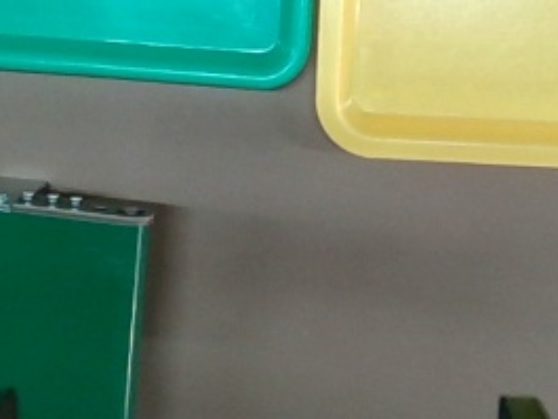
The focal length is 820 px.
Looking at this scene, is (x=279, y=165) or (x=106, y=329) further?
(x=279, y=165)

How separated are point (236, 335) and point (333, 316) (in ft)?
0.224

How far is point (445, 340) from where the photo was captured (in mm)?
565

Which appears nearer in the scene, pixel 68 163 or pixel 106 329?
pixel 106 329

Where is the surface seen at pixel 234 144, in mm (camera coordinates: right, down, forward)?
(-29, -44, 542)

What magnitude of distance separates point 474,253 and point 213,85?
0.207 meters

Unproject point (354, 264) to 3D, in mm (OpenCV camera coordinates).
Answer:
(52, 36, 556)

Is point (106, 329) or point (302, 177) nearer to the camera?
point (106, 329)

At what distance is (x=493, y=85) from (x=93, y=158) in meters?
0.269

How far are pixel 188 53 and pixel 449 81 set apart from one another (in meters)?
0.170

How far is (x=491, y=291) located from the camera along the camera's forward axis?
0.554 metres

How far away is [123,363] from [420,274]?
0.657ft

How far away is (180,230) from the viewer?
1.837ft

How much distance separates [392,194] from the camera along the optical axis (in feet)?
1.778

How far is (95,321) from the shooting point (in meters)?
0.506

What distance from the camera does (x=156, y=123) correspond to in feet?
1.779

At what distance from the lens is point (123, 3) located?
523mm

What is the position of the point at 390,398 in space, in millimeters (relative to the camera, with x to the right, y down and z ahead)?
(78, 130, 579)

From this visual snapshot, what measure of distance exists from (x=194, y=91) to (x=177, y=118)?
0.022 m

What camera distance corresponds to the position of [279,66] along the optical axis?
0.506m

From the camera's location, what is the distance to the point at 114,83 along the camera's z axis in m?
0.538
